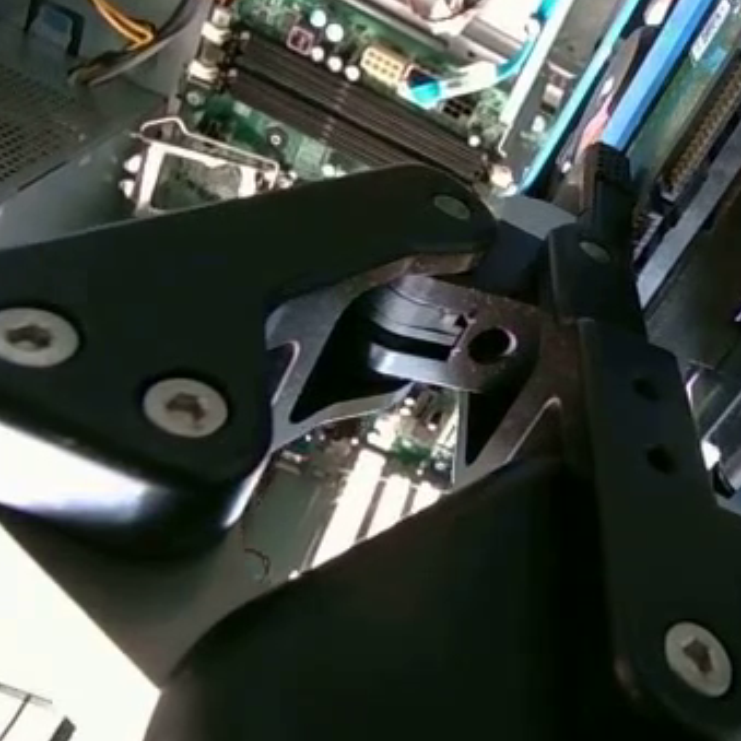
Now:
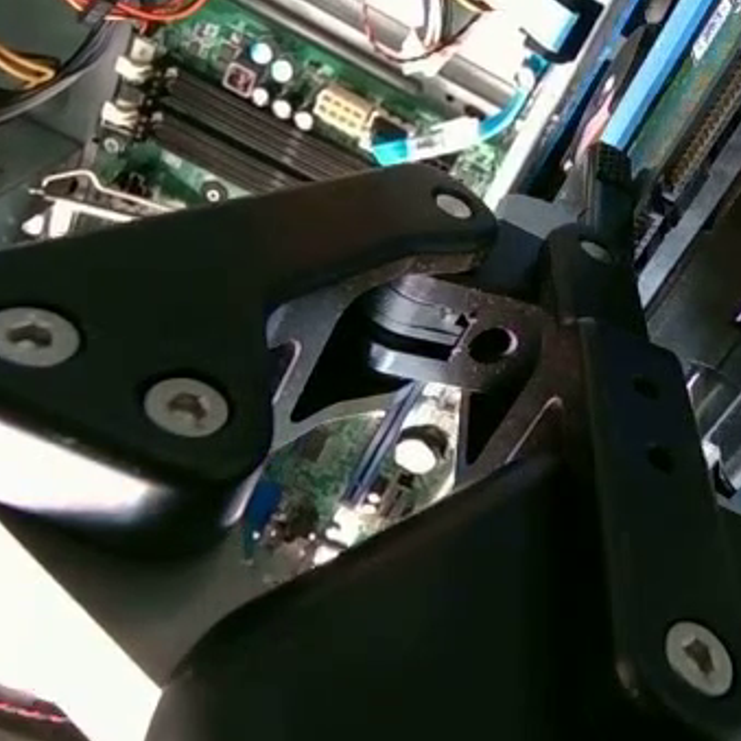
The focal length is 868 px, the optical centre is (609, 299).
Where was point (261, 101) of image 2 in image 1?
[317, 58]
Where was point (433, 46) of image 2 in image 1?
[458, 9]
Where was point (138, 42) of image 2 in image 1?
[217, 11]
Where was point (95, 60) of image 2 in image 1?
[183, 26]
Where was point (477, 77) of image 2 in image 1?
[493, 37]
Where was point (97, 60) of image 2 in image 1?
[184, 26]
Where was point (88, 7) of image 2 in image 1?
out of view
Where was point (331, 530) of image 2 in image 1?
[370, 435]
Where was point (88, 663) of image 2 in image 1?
on the gripper
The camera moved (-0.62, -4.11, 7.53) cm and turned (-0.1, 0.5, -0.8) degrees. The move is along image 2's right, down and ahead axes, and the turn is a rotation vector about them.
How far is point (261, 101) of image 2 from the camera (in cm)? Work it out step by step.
In image 1: (317, 58)
Lens distortion: small
Without the rotation = (317, 58) rotated by (0.1, -0.5, 0.8) degrees = (312, 52)
Parallax in x = 312 − 261 = 51 px
Pixels from centre = 312 − 609 = -297 px
Depth = (focal length × move right − pixels from centre × move ahead) ÷ parallax = (868 × (-0.62) − (-297) × 7.53) ÷ 51 = (-538.16 − (-2236.41)) ÷ 51 = 1698.25 ÷ 51 = 33.3 cm
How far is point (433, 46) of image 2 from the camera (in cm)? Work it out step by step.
In image 1: (458, 9)
Lens distortion: small
Without the rotation = (458, 9) rotated by (0.1, -0.5, 0.8) degrees = (454, 5)
Parallax in y = 5 − 46 = -41 px
Pixels from centre = 5 − 299 = -294 px
Depth = (focal length × move down − pixels from centre × move ahead) ÷ parallax = (868 × (-4.11) − (-294) × 7.53) ÷ (-41) = (-3567.48 − (-2213.82)) ÷ (-41) = -1353.66 ÷ (-41) = 33.0 cm
